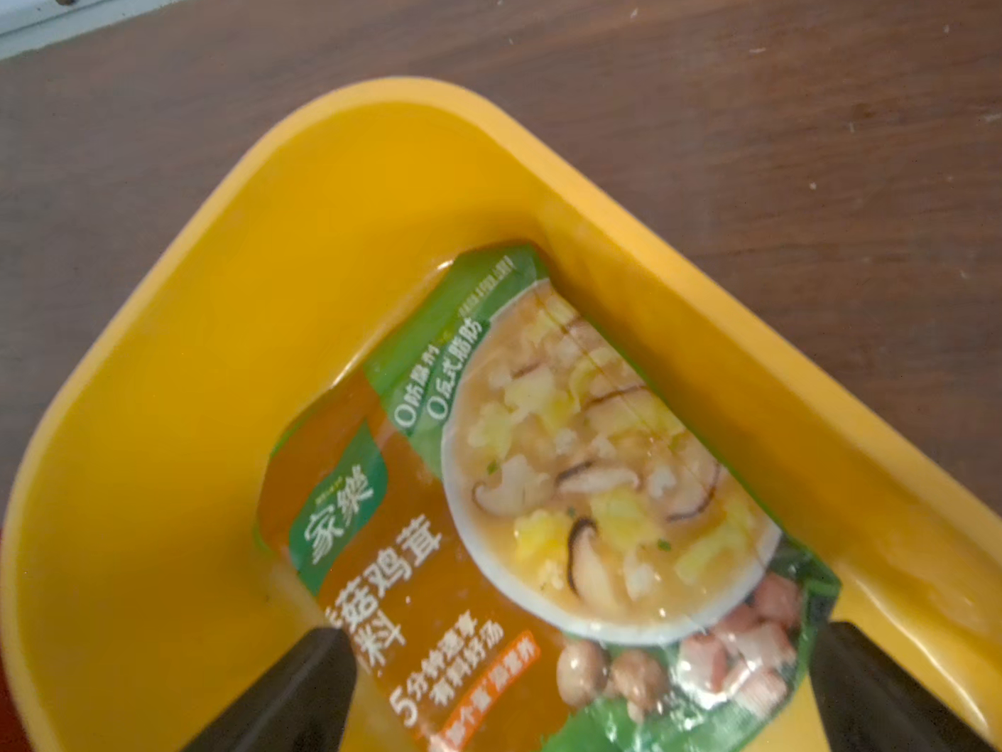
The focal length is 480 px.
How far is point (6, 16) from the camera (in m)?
0.266
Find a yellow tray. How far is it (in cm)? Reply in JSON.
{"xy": [149, 610], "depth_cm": 13.4}
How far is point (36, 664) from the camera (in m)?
0.109
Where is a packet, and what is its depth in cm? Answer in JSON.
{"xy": [570, 595], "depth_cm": 12.7}
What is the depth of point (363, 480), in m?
0.141
